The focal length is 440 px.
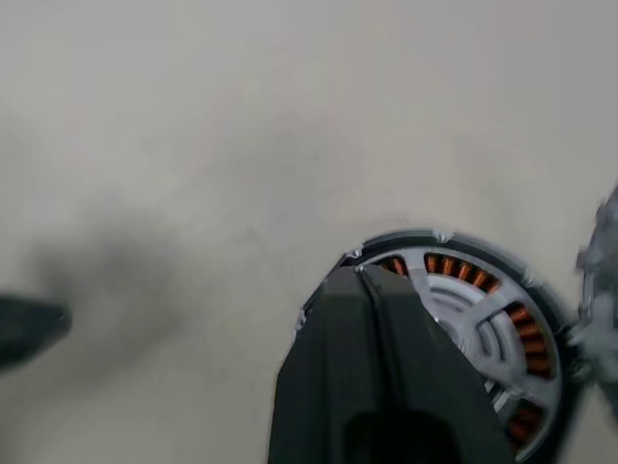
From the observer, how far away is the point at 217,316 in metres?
0.183

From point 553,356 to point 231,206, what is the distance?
149 mm

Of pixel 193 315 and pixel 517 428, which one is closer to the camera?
pixel 517 428

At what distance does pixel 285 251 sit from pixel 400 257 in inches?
2.40

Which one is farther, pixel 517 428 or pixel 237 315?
pixel 237 315

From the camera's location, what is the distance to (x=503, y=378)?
0.128 m

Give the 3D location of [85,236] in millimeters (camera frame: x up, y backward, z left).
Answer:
(-2, -212, 109)

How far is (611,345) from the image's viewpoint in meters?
0.111

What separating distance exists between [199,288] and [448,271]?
105 millimetres

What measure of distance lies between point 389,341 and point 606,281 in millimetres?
85

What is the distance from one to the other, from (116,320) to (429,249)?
0.132 meters

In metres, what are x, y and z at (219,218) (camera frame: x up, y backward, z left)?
(0.007, -0.211, 0.043)

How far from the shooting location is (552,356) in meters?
0.129

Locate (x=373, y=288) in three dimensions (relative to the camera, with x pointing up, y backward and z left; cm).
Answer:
(-1.0, -7.8, -1.2)

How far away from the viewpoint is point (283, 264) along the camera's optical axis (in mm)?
194

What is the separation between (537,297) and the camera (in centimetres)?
14.0

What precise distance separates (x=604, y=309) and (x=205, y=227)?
16.1 centimetres

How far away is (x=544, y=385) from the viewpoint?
125 mm

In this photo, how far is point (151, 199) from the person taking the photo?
0.726 feet

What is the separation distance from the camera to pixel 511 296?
5.60 inches
